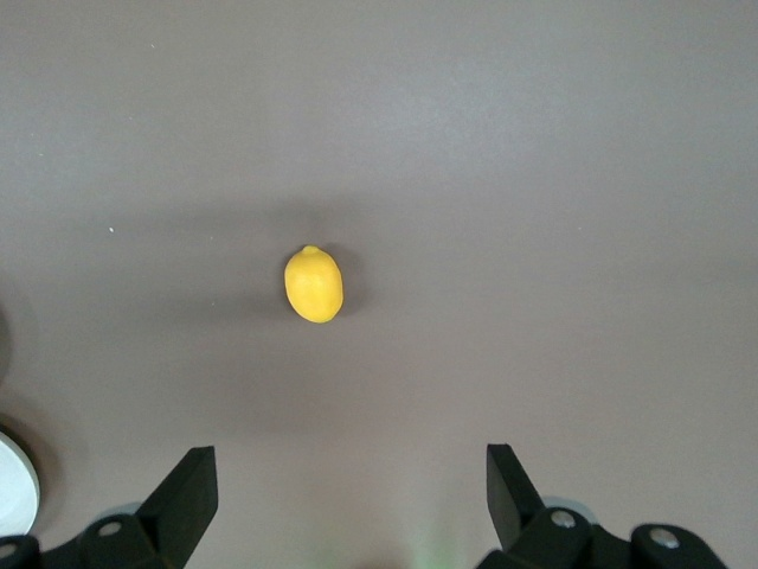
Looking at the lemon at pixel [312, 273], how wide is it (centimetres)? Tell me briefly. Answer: The lemon at pixel [312, 273] is approximately 6 cm in width.
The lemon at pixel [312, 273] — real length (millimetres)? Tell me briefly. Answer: At full length, the lemon at pixel [312, 273] measures close to 88 mm.
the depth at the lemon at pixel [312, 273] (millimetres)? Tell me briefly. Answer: Seen from the camera, the lemon at pixel [312, 273] lies at a depth of 506 mm.
